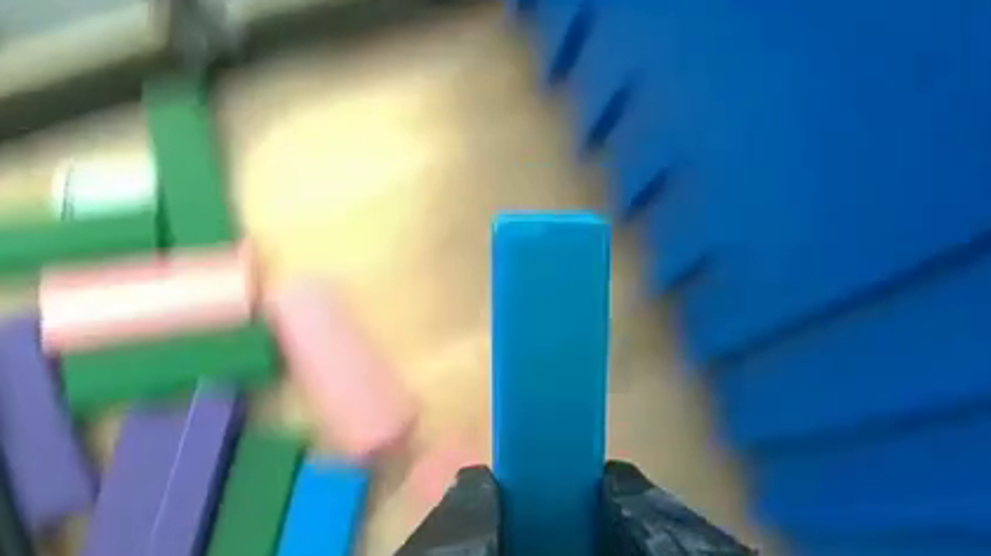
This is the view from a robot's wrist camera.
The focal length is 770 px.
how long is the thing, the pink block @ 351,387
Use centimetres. My estimate is 7 cm.
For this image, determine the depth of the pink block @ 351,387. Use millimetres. 288 mm or so.
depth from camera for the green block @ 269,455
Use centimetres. 28 cm, roughly.
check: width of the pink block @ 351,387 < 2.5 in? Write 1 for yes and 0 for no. 1
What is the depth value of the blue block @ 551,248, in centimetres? Roughly 9 cm from the viewpoint.
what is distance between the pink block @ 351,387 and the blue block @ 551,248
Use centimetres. It comes to 20 cm.
